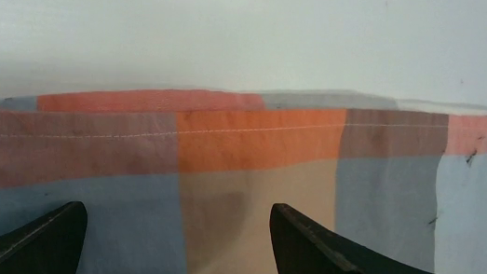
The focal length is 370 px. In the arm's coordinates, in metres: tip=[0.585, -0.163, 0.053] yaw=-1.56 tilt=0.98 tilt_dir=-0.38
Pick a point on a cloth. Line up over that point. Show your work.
Cloth: at (179, 174)
Going straight down, the gripper lands at: (159, 206)
Gap right in the picture ≈ 0.009 m
Gap up in the picture ≈ 0.014 m
Picture right, in the arm's axes = (cos(yaw), sin(yaw)) = (cos(-1.56), sin(-1.56)) = (0.011, -1.000)
Picture up, in the arm's axes = (-sin(yaw), cos(yaw)) = (1.000, 0.011)
Move = gap right · picture right + gap up · picture up = 0.009 · (0.011, -1.000) + 0.014 · (1.000, 0.011) = (0.014, -0.009) m
Target = tip + move = (0.585, -0.163) + (0.014, -0.009) = (0.599, -0.172) m
Distance to move = √(0.014² + (-0.009)²) = 0.017 m
Already lined up (within 0.02 m)? 0.017 < 0.02, so yes
